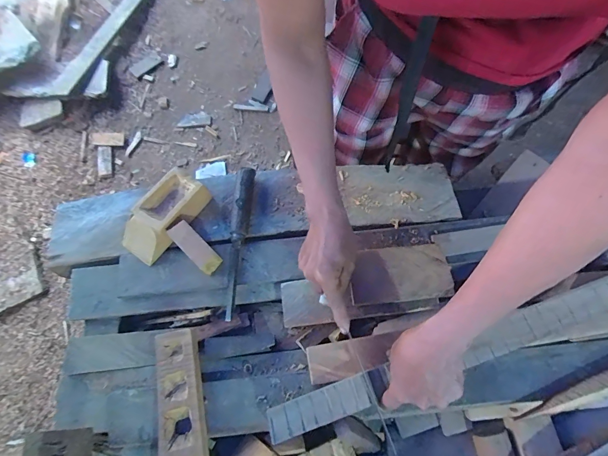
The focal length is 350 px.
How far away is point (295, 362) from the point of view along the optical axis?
19.83 inches

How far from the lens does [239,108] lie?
1.438 m

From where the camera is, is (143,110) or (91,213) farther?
(143,110)

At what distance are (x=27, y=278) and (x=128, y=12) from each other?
1.301 m

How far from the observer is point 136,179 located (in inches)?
53.71

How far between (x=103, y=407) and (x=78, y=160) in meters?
1.250

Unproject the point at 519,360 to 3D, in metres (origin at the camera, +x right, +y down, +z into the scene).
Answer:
(0.308, 0.190, 0.493)

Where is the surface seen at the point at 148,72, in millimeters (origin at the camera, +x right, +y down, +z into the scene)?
(-695, -697, 1546)

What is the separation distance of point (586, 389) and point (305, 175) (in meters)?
0.464

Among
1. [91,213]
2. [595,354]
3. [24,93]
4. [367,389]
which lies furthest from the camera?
[24,93]

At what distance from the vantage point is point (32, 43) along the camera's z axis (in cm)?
147.8

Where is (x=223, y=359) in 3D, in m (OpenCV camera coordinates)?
(-0.117, 0.192, 0.505)

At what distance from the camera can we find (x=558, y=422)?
0.505 m

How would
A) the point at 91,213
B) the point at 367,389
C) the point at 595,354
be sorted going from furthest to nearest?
1. the point at 91,213
2. the point at 595,354
3. the point at 367,389

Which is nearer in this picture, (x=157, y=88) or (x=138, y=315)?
(x=138, y=315)

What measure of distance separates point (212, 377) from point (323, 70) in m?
0.436

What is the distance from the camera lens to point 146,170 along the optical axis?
1373 millimetres

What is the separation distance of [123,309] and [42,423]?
3.260 feet

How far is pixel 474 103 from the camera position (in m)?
0.443

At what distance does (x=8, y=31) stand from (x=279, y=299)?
1.746m

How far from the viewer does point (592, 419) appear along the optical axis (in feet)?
1.596

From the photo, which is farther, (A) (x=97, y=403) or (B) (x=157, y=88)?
(B) (x=157, y=88)

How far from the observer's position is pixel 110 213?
58.8cm
